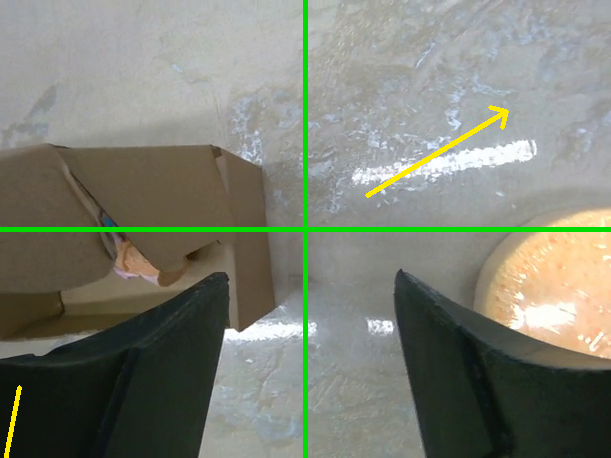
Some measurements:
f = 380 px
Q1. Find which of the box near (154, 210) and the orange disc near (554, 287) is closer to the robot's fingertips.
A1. the box

